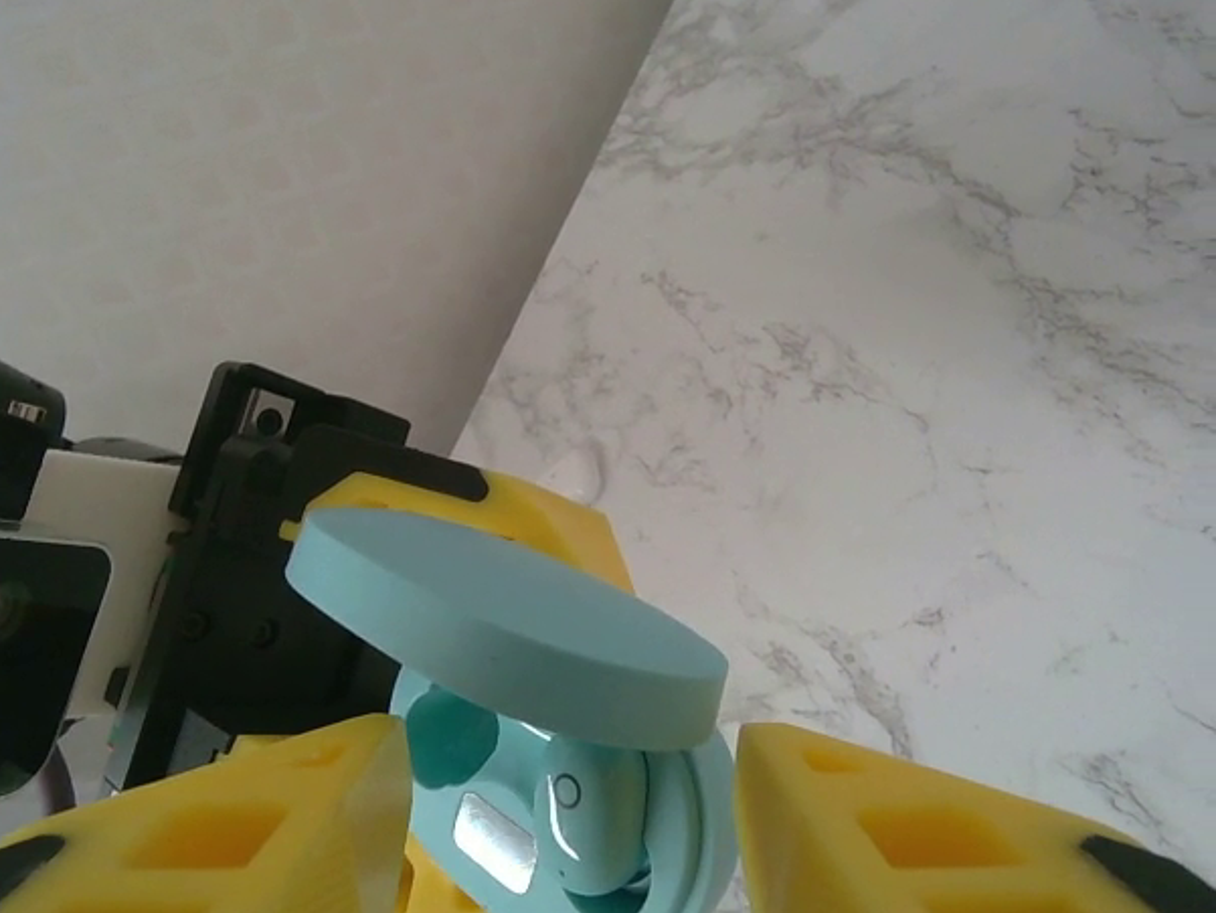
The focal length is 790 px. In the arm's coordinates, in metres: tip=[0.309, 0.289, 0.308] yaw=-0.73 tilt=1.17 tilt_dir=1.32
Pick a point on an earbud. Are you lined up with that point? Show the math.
Earbud: pixel (589, 828)
Going straight down, the gripper lands at: (616, 748)
Offset right in the image ≈ -0.005 m
Offset up in the image ≈ -0.009 m
Image right, in the arm's axes = (cos(yaw), sin(yaw)) = (cos(-0.73), sin(-0.73)) = (0.745, -0.667)
Image up, in the arm's axes = (-sin(yaw), cos(yaw)) = (0.667, 0.745)
Move = offset right × image right + offset up × image up = -0.005 × (0.745, -0.667) + (-0.009) × (0.667, 0.745) = (-0.010, -0.003) m
New position = tip + move = (0.309, 0.289) + (-0.010, -0.003) = (0.299, 0.286) m
Length of the move = √((-0.010)² + (-0.003)²) = 0.010 m
Lined up (within 0.02 m)? 0.010 < 0.02, so yes
